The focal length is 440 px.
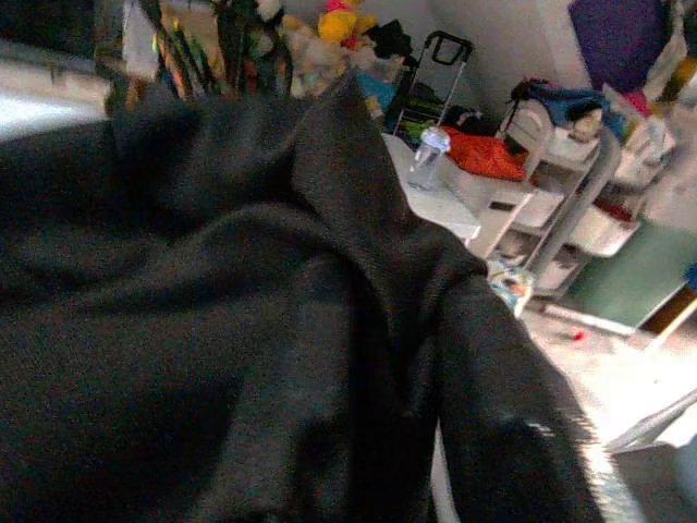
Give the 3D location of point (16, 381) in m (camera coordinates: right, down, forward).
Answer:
(-0.062, 0.023, 0.083)

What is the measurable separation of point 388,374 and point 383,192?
40 millimetres

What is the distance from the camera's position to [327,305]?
7.4cm

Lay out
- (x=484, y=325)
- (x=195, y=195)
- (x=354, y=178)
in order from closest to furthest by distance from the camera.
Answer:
1. (x=484, y=325)
2. (x=354, y=178)
3. (x=195, y=195)

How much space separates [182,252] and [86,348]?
0.095 feet

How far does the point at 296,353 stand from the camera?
6.4cm

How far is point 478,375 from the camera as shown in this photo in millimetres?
64

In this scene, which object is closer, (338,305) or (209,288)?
(338,305)

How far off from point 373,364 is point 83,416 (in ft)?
0.179

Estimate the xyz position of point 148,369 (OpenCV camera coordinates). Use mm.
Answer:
(-39, 22, 86)

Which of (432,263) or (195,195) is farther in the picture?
(195,195)

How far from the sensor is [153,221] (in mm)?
123

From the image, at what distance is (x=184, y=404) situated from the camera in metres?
0.083

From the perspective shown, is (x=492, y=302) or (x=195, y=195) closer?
(x=492, y=302)

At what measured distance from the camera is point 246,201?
0.112 m

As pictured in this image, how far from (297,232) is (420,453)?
50 millimetres

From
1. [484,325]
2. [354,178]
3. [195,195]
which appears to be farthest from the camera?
[195,195]

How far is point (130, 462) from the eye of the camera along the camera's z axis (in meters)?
0.080

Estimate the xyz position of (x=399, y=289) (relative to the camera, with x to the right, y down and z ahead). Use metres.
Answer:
(0.010, 0.006, 0.083)

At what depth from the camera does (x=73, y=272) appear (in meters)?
0.116

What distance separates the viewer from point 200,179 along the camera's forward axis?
116mm

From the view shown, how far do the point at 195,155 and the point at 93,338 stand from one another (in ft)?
0.172

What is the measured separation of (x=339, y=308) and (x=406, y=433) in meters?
0.026
